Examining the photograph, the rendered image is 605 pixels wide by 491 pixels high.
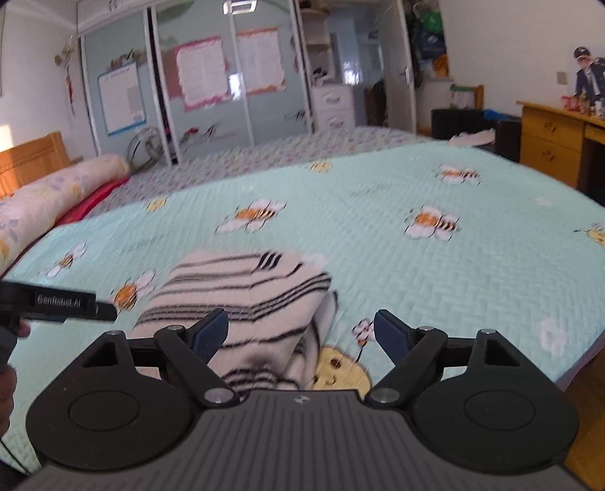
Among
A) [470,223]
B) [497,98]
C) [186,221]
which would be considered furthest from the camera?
[497,98]

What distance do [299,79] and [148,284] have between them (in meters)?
2.355

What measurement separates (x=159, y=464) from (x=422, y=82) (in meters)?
3.120

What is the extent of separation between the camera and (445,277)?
0.326 metres

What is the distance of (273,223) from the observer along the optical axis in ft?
1.828

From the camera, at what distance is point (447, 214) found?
461 mm

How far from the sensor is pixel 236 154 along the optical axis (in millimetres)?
1354

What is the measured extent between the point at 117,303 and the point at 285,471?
19.61 inches

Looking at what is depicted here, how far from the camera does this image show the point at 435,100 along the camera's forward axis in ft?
7.379

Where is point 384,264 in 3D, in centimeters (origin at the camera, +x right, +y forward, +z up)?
(10.9, 37.4, -2.5)

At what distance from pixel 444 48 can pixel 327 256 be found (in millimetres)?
2744

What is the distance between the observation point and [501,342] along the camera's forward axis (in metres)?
0.069

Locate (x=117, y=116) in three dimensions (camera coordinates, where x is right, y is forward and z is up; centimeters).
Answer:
(-169.6, 193.6, 118.4)

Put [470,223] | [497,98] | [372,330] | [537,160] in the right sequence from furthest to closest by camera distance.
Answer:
[497,98], [537,160], [470,223], [372,330]

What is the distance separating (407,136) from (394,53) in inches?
79.75

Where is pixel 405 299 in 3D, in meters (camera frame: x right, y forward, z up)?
(0.117, 0.308, -0.061)

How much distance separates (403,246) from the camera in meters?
0.404

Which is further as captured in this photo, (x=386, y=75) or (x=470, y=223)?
(x=386, y=75)

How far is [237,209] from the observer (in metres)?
0.672

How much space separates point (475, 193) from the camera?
1.692 ft

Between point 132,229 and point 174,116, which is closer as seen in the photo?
point 132,229

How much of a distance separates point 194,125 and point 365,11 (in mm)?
2356

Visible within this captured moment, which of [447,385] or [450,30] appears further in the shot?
[450,30]
